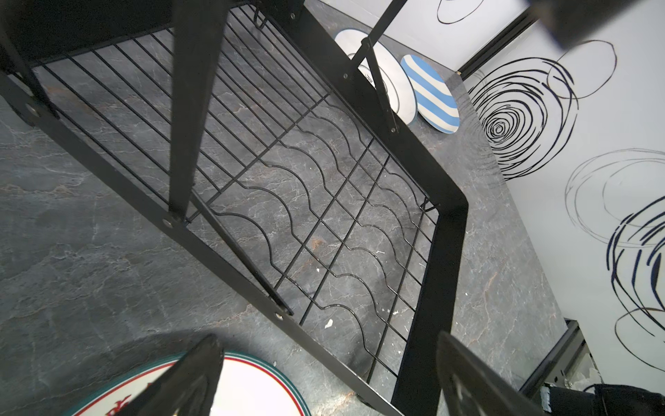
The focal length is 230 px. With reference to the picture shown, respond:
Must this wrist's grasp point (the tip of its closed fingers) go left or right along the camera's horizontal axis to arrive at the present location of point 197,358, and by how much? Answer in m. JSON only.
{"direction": "left", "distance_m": 0.044}

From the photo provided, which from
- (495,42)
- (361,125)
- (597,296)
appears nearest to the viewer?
(361,125)

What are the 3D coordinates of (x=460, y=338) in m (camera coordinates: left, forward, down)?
(-0.196, 0.348, 0.180)

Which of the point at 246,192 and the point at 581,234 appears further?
the point at 581,234

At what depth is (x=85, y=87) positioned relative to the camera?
19.8 centimetres

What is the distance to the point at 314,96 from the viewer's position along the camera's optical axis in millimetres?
337

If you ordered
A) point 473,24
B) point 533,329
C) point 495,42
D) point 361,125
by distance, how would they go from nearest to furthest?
point 361,125 → point 533,329 → point 473,24 → point 495,42

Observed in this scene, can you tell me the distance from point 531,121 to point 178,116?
85.0cm

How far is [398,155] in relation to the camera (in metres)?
0.35

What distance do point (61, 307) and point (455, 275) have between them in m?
0.35

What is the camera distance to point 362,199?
321mm

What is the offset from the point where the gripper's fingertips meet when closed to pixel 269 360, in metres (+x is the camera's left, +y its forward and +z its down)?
(0.055, 0.114, 0.076)

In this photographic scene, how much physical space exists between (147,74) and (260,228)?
177mm

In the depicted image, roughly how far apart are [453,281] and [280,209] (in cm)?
21.5

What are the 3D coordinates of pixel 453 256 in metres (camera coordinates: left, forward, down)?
(-0.158, 0.298, 0.055)

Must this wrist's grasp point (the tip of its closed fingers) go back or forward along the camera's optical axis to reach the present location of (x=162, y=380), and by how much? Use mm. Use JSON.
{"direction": "back", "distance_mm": 29}

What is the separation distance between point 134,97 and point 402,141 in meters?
0.31

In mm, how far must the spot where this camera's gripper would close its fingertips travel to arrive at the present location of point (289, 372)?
153

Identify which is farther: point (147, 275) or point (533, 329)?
point (533, 329)

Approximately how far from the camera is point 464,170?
53.7 cm

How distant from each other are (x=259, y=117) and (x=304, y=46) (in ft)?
0.41

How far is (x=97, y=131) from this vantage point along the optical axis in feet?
0.64

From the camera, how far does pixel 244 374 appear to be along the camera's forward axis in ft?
0.59

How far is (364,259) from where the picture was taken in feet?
0.95

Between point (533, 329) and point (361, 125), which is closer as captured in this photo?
point (361, 125)

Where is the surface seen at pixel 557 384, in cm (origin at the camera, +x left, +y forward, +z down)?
(-41.6, 42.4, 29.8)

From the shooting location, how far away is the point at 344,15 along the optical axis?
476mm
